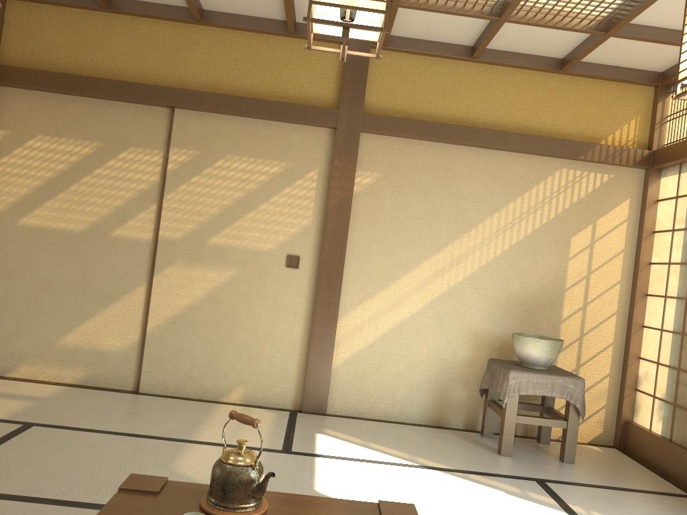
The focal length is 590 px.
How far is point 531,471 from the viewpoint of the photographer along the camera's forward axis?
3.81 m

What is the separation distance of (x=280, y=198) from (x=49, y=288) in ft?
6.30

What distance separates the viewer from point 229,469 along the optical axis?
1871 millimetres

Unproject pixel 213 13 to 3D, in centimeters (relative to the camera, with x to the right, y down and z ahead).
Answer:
(-100, -189, 459)

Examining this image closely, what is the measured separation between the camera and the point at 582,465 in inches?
161

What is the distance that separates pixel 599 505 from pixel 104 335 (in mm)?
3622

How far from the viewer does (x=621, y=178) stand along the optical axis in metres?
4.77

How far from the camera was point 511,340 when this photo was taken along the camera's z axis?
15.5 ft

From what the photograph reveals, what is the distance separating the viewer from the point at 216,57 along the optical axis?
466 cm

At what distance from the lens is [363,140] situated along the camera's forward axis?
4.70 meters

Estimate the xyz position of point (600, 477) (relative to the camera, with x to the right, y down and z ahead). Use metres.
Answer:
(1.66, 1.42, 3.84)

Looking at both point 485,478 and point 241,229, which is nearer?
point 485,478

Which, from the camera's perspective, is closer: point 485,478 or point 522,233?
point 485,478

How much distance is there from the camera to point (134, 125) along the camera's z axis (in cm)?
466

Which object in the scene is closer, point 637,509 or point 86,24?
point 637,509

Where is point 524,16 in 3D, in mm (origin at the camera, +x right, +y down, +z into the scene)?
(1197, -1591, 3926)

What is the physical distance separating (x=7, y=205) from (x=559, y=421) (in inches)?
173

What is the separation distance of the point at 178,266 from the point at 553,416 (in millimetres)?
3045

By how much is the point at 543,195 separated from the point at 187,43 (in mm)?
3053

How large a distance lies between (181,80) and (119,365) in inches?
89.6

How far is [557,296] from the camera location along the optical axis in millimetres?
4741
